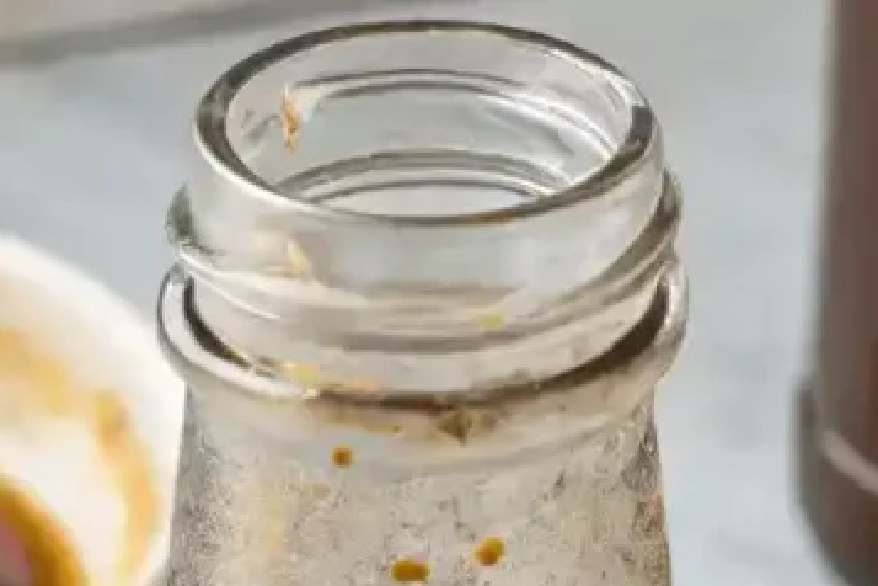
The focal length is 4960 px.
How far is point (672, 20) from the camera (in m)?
0.712
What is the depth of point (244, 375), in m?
0.394
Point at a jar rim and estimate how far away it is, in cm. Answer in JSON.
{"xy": [429, 28], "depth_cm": 40.6}
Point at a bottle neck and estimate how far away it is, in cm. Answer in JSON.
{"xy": [421, 220], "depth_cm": 38.0}
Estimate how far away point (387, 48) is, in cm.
40.7
